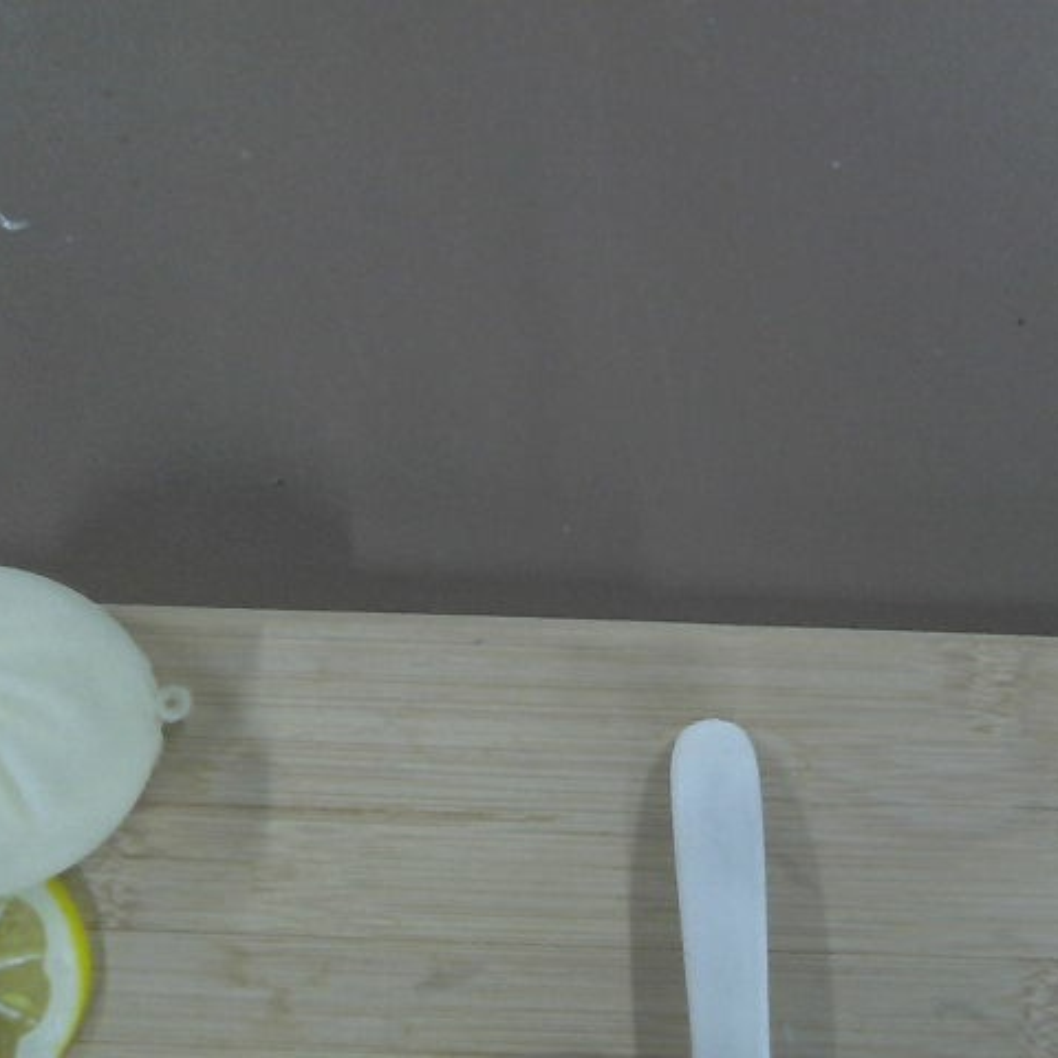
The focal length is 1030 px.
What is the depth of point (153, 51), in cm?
22.1
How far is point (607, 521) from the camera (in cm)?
22.3
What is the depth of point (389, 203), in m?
0.22
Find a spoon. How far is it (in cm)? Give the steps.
Pixel: (719, 854)
Opposite edges: (679, 892), (763, 887)
Size in pixels = √((763 − 679)² + (892 − 887)²) = 84 px
Physical size ≈ 1.6 cm
Distance = focal length × physical size ÷ size in pixels = 1030 × 1.6 ÷ 84 = 19.6 cm
